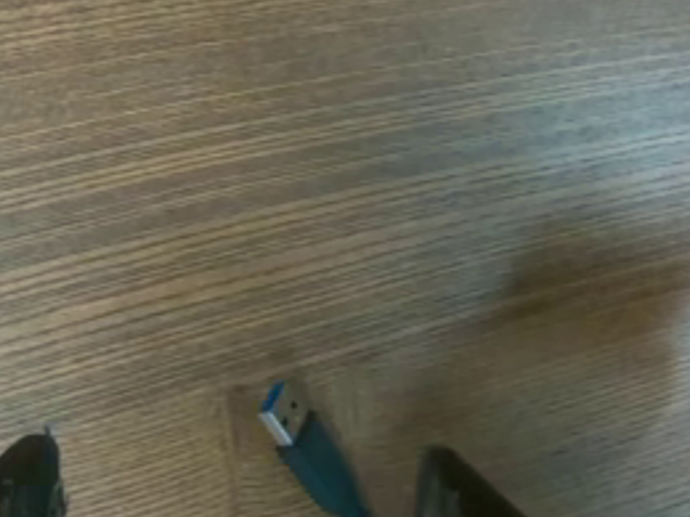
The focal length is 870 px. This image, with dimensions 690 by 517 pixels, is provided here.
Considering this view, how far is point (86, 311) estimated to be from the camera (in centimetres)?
22.4

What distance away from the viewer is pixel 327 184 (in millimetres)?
248

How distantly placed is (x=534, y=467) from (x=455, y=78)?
0.401 feet

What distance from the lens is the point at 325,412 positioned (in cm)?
25.1

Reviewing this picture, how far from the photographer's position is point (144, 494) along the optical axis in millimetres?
232

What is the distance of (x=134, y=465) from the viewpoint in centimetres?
23.1

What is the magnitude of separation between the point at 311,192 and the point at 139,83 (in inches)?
2.27

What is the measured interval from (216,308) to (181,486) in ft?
0.160

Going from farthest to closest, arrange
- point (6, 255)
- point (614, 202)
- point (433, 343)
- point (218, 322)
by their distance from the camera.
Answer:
point (614, 202)
point (433, 343)
point (218, 322)
point (6, 255)

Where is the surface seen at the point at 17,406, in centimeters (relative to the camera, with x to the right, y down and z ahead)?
(-8.5, 3.8, 21.8)

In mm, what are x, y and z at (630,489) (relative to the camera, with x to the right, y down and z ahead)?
(90, 73, 294)

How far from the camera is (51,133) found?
218 mm

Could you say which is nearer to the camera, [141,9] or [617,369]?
[141,9]

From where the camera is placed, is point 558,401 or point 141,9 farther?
point 558,401

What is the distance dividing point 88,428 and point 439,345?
0.343 ft

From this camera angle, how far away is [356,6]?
0.819ft

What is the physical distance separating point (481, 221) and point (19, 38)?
0.145m

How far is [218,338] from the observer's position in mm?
238

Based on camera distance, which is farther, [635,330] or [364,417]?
[635,330]

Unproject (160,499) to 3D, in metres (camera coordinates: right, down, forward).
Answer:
(-0.050, 0.065, 0.234)

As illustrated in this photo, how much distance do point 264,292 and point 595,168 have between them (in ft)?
0.384

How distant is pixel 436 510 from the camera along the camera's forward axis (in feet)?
0.288

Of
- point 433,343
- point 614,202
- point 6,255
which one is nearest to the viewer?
point 6,255
